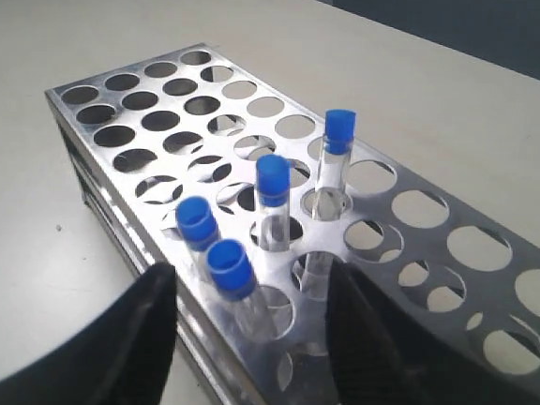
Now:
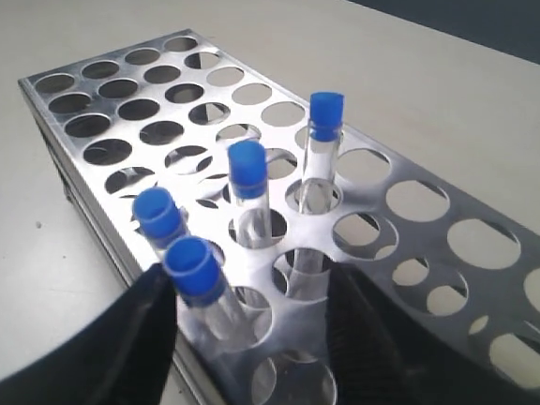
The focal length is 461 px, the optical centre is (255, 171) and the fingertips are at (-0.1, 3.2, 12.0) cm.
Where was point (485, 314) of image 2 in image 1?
[480, 311]
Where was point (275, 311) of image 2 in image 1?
[295, 307]
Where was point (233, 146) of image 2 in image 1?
[261, 159]
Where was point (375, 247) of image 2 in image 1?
[379, 251]
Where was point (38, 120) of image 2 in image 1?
[66, 130]
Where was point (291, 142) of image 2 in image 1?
[303, 154]
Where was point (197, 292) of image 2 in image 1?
[232, 287]
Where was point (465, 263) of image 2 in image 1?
[463, 266]
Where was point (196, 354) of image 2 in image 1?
[225, 344]
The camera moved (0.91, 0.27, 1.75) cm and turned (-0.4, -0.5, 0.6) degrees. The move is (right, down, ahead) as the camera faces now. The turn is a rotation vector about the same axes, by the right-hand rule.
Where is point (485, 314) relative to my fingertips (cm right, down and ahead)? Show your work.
Same point in image 1: (480, 311)
Lens distortion: small
With the camera's turn undone = (480, 311) rotated by (0.4, 0.5, -0.6) degrees = (486, 306)
Disparity in y = 306 - 314 = -8 px, too small to triangulate
Estimated depth ≈ 13.0 cm
Right of the camera = (x - centre x) * depth / focal length = (485 - 255) * 13.0 / 461 = 6.5 cm
Down from the camera = (y - centre y) * depth / focal length = (314 - 171) * 13.0 / 461 = 4.0 cm
Offset = (right, down, depth) - fingertips = (6.5, 4.0, 13.0) - (-0.1, 3.2, 12.0) = (6.6, 0.8, 1.0) cm
Is that point where the fingertips would close? no
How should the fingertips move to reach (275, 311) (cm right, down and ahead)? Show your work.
Same point in image 1: (295, 307)
Lens distortion: small
With the camera's turn undone = (295, 307) rotated by (0.4, 0.5, -0.6) degrees = (300, 303)
Disparity in x = 300 - 275 = 25 px
Pixels from centre = 300 - 255 = 45 px
Depth = (focal length * move right - pixels from centre * move ahead) / disparity = (461 * 0.91 - 45 * 1.75) / 25 = (419.51 - 78.75) / 25 = 340.76 / 25 = 13.6 cm
Right of the camera = (x - centre x) * depth / focal length = (275 - 255) * 13.6 / 461 = 0.6 cm
Down from the camera = (y - centre y) * depth / focal length = (311 - 171) * 13.6 / 461 = 4.1 cm
Offset = (right, down, depth) - fingertips = (0.6, 4.1, 13.6) - (-0.1, 3.2, 12.0) = (0.7, 0.9, 1.6) cm
Is that point where the fingertips would close? maybe
